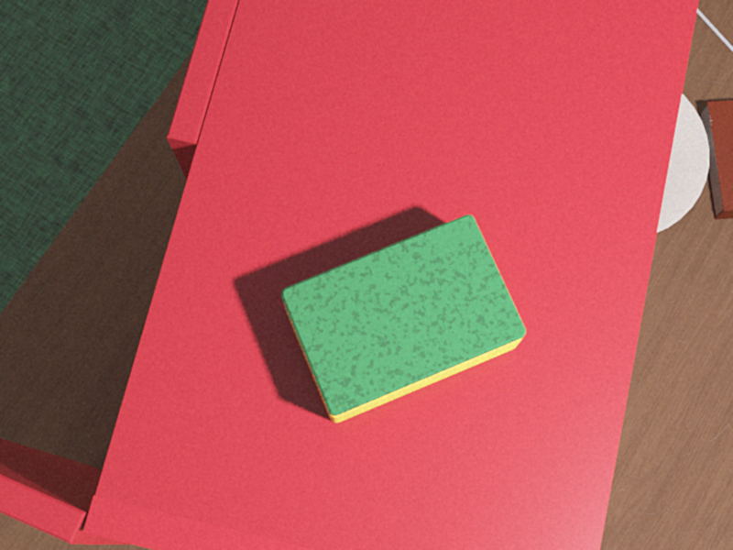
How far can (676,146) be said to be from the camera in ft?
3.842

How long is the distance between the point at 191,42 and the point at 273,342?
1597 millimetres

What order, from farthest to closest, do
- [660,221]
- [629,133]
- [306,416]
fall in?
[660,221]
[629,133]
[306,416]

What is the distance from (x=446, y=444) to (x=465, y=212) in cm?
10.4

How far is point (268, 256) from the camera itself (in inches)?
19.18

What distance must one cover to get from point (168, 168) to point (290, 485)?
75.8 centimetres

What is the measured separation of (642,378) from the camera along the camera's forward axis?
1.120m

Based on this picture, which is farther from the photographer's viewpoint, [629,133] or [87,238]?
[87,238]

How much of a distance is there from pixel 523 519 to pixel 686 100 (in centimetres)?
81.7

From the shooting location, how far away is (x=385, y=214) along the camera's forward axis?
0.492 metres

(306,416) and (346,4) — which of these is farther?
(346,4)

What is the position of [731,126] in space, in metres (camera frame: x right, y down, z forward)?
(0.383, -0.155, 1.152)

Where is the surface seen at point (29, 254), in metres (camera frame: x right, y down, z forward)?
(-0.580, -0.036, 1.889)

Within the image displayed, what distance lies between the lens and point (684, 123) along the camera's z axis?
1172mm

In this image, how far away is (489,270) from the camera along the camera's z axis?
0.455 metres

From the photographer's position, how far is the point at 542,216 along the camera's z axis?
493mm

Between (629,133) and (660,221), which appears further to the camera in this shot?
(660,221)

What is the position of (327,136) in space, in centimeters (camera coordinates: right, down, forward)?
(-1.8, -6.3, 50.1)

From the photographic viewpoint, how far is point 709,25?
3.975 ft

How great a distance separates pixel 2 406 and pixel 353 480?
2.431 feet

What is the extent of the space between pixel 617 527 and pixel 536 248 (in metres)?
0.672

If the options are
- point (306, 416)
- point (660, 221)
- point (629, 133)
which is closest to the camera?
point (306, 416)

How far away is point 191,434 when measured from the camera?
0.468 m
